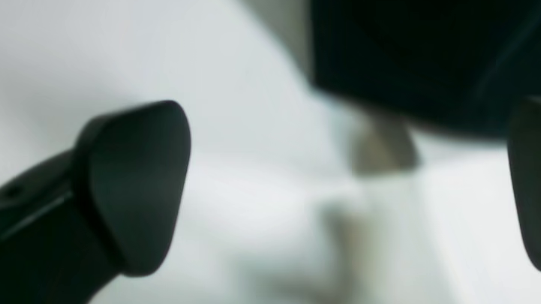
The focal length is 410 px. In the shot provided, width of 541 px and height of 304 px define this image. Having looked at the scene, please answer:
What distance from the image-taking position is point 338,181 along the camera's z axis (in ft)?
0.595

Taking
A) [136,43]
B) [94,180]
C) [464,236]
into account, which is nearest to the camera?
[94,180]

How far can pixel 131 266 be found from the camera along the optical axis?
86 millimetres

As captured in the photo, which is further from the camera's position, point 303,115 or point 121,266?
point 303,115

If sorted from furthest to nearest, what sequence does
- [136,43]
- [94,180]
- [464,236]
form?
[136,43], [464,236], [94,180]

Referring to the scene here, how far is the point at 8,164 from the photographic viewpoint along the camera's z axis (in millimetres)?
232

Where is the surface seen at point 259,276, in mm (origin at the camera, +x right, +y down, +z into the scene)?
(-3, 53, 178)

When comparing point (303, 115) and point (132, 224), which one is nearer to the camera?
point (132, 224)

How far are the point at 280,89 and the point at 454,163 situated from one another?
0.091 meters

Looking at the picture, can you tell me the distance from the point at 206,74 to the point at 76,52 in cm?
7.8

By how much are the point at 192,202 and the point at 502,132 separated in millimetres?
142

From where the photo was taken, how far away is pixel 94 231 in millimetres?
80

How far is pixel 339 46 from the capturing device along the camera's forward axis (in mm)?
199

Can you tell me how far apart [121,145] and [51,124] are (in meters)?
0.171

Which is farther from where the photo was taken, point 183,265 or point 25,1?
point 25,1

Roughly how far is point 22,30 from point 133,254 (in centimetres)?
22.8

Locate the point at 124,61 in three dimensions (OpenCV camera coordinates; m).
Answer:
(-0.074, -0.048, 0.236)

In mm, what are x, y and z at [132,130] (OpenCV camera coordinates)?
(-26, -4, 87)

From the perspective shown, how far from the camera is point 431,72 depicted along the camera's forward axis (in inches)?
7.09

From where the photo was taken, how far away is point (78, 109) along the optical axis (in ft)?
0.763

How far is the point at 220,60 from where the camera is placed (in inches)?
8.67

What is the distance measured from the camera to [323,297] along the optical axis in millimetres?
168

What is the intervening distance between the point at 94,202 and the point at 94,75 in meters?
0.180
